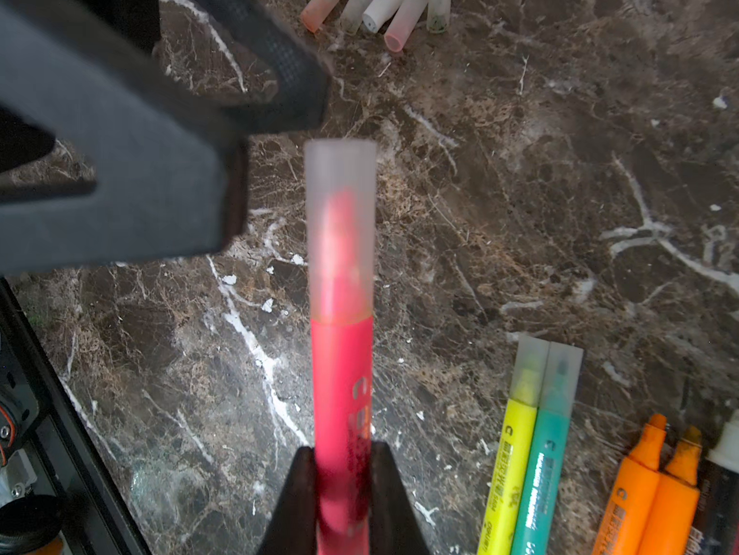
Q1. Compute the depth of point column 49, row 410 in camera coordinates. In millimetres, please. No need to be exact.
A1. 262

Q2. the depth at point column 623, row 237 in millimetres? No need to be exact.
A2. 201

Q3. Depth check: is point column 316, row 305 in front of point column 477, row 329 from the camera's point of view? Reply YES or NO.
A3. YES.

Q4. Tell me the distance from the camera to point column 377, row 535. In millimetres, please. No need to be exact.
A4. 65

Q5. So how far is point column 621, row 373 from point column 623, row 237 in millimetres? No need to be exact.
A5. 72

